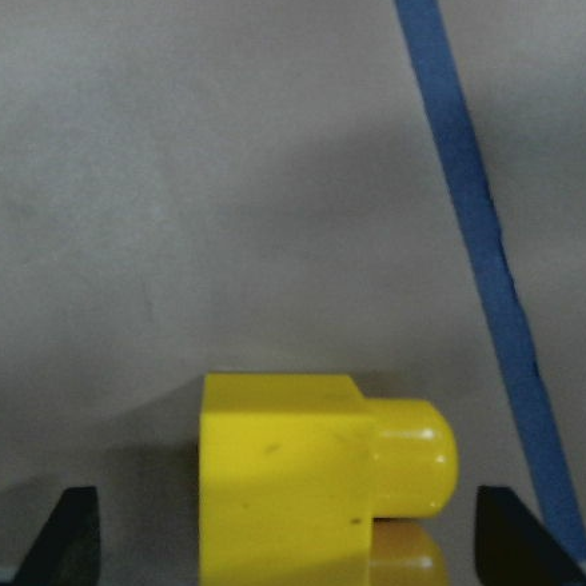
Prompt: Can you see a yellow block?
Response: yes

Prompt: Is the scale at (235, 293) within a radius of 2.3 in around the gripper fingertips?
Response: scale not found

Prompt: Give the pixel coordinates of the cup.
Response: no cup in this image

